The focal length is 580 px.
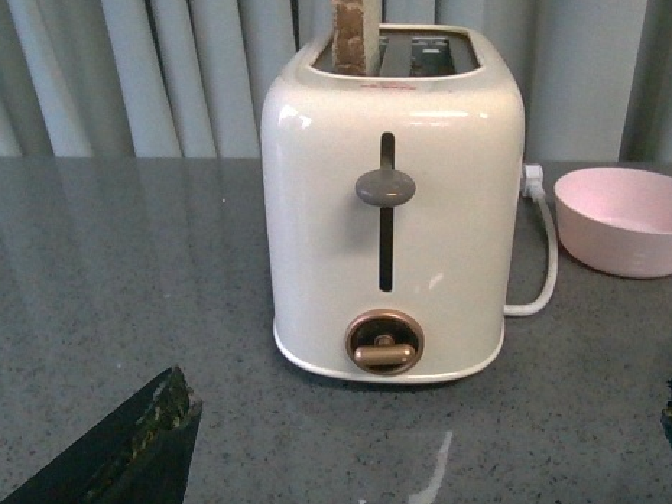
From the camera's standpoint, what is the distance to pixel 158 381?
0.094 meters

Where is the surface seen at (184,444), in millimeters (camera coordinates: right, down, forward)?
(-25, 31, 95)

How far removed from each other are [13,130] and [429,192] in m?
0.583

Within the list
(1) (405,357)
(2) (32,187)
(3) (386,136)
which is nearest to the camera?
(3) (386,136)

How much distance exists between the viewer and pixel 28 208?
1.751 ft

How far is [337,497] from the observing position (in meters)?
0.254

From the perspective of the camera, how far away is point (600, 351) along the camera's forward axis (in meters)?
0.333

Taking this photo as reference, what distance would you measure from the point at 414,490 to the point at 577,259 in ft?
0.798

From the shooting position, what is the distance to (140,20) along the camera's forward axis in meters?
0.566

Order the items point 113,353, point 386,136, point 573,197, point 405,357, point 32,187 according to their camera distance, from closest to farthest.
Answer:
point 386,136
point 405,357
point 113,353
point 573,197
point 32,187

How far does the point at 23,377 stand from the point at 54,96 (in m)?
0.381

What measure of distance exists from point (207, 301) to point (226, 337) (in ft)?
0.148

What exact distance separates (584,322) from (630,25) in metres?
0.337

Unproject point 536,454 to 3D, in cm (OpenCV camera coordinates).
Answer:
(9.6, 9.7, 26.9)

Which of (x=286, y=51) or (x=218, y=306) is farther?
(x=286, y=51)

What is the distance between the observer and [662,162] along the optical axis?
0.614m

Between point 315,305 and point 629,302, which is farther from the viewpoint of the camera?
point 629,302

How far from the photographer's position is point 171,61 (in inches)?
23.01

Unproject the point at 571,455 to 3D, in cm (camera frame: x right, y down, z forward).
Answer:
(11.2, 9.7, 26.8)

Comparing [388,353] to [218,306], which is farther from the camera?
[218,306]

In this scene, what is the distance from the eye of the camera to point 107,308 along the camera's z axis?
39.0 cm

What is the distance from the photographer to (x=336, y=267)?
26.8 centimetres

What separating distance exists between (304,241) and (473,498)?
5.40 inches
